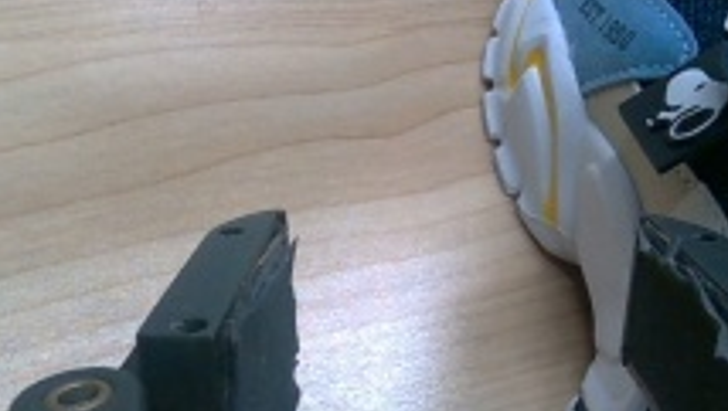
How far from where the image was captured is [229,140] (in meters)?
0.15

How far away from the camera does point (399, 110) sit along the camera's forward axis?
17.3 cm

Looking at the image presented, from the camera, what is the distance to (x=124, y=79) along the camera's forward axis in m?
0.16

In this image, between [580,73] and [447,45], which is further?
[447,45]

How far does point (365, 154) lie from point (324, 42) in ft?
0.11

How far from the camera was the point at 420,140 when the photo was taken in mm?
170

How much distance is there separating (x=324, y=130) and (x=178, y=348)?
9.6 centimetres

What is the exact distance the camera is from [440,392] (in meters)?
0.14

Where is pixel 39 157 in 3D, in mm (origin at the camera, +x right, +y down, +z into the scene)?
(-59, -8, 140)

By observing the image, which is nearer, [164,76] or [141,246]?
[141,246]

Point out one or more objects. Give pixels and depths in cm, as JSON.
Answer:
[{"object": "pale wooden tabletop", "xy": [39, 79], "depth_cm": 15.0}]

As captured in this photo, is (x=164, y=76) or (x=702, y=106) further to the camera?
(x=164, y=76)

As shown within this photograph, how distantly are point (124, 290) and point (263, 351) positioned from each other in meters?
0.06

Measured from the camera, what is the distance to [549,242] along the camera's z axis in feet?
0.52

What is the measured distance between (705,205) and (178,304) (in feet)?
0.27

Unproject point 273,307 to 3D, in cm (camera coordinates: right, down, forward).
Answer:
(-1.1, 1.2, 8.8)

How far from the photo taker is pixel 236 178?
150 mm

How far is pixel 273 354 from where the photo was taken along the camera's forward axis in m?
0.09
